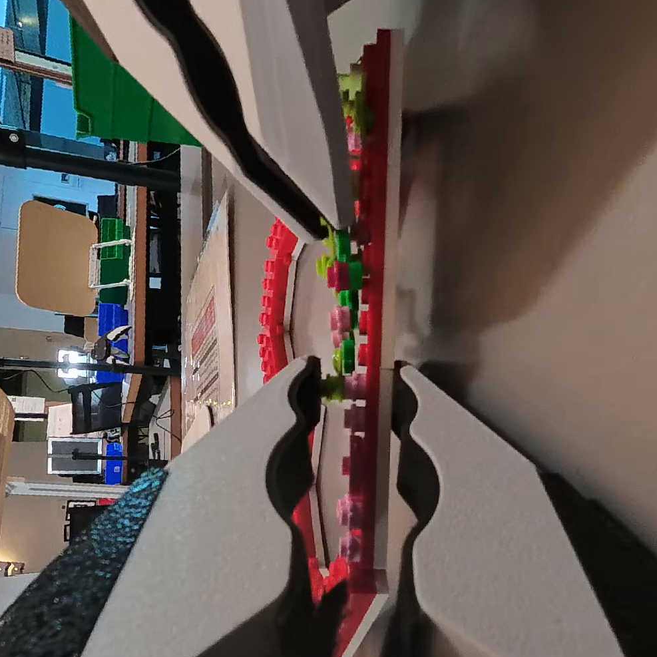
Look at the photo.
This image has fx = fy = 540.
Prompt: Is the spot at pixel 184,425 nearer than 32 inches to the camera or not?
Response: Yes.

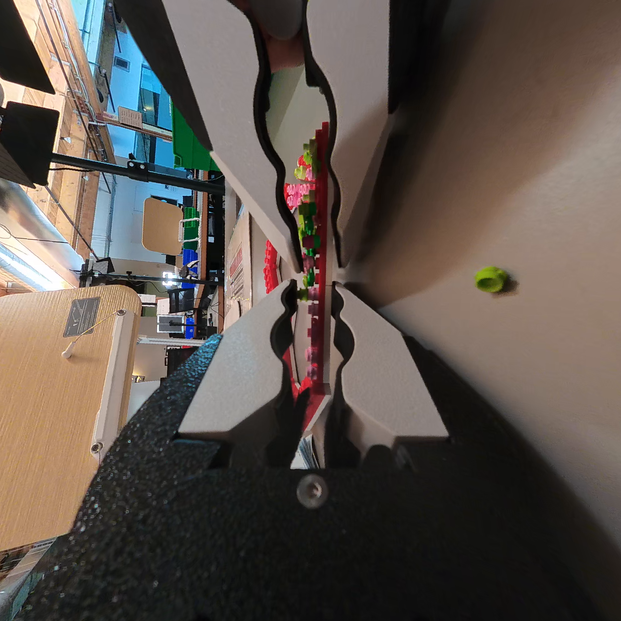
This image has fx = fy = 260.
Prompt: Is the spot at pixel 323,127 nearer than 2.2 inches to the camera or not?
Response: No.

